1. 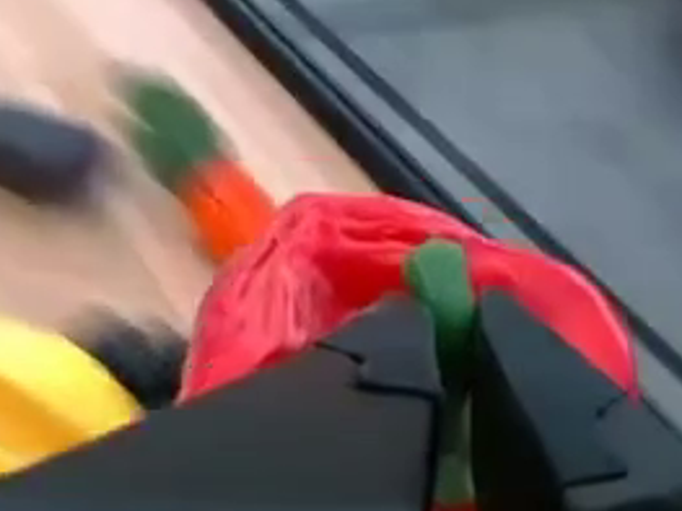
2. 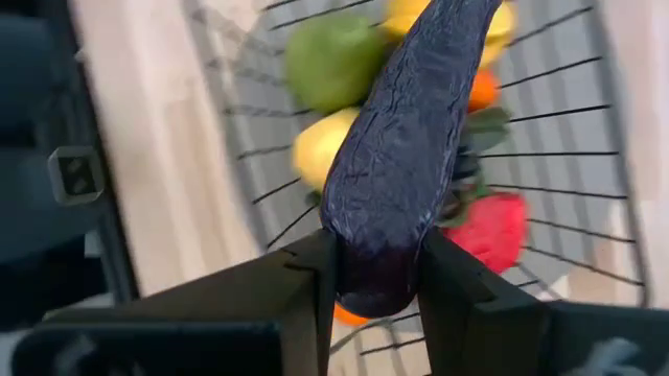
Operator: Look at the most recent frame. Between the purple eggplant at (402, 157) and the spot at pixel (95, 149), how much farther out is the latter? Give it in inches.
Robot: Approximately 8.6 inches
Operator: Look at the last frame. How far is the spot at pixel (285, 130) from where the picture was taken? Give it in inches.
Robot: Approximately 12.5 inches
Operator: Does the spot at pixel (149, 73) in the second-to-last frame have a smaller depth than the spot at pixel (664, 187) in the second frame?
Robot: No
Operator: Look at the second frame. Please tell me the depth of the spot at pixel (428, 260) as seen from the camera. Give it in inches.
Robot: Approximately 3.3 inches
